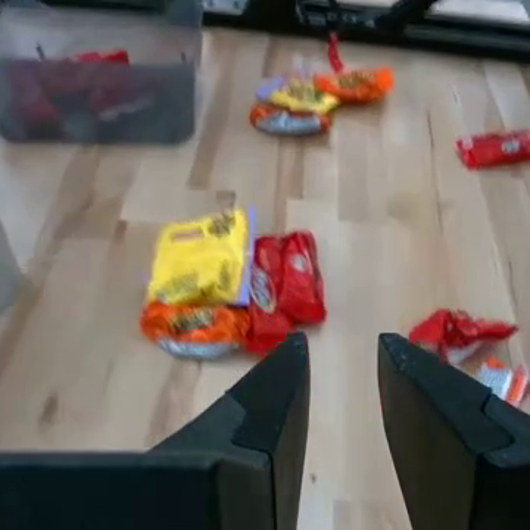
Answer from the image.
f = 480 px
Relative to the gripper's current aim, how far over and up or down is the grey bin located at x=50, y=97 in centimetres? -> left 21.6cm, up 5.5cm
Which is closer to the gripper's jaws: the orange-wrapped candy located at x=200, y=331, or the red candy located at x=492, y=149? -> the orange-wrapped candy
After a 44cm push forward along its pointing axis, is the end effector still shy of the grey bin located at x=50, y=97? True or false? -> false
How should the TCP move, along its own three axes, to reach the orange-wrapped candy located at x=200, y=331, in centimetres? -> left 7.5cm, down 8.6cm, forward 17.6cm
